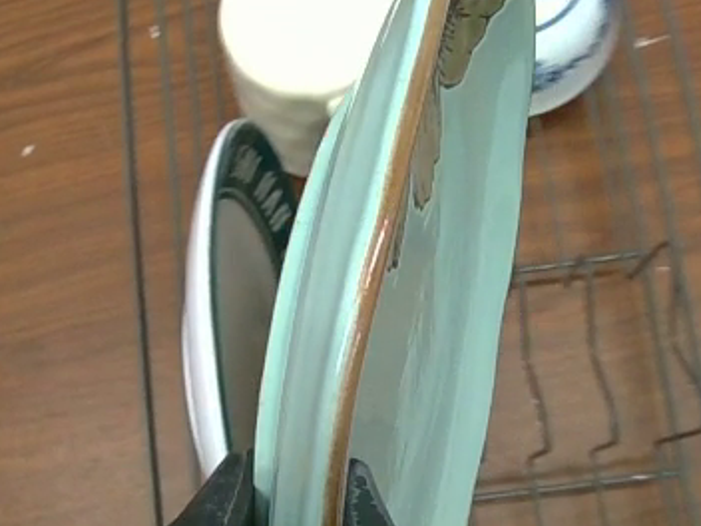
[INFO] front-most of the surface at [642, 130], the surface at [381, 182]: The surface at [381, 182]
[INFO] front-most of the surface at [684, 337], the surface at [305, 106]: The surface at [305, 106]
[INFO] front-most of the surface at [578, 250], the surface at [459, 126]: The surface at [459, 126]
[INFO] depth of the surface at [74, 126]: 466 mm
